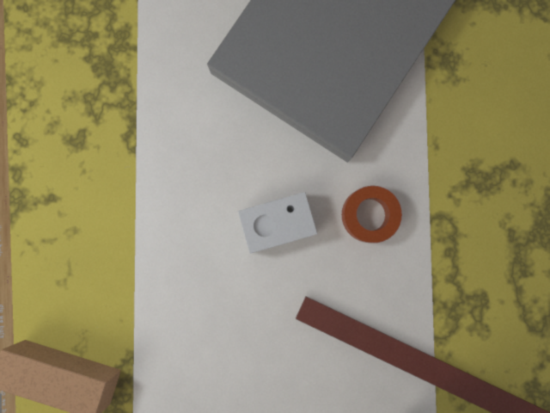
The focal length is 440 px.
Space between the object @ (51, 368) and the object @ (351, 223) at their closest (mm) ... 262 millimetres
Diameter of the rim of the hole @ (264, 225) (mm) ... 21 millimetres
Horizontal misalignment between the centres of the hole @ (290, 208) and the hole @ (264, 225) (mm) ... 29 millimetres
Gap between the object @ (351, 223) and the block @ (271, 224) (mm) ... 30 millimetres
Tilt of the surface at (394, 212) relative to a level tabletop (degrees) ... 0°
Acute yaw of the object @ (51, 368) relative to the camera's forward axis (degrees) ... 73°
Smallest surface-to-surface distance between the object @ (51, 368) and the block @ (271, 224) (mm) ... 172 millimetres
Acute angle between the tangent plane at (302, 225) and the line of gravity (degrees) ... 90°
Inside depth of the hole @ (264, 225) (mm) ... 4 millimetres
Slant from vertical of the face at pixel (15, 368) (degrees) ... 90°
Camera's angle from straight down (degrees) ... 4°
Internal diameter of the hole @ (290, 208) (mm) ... 7 millimetres
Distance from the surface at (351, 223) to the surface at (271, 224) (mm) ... 77 millimetres
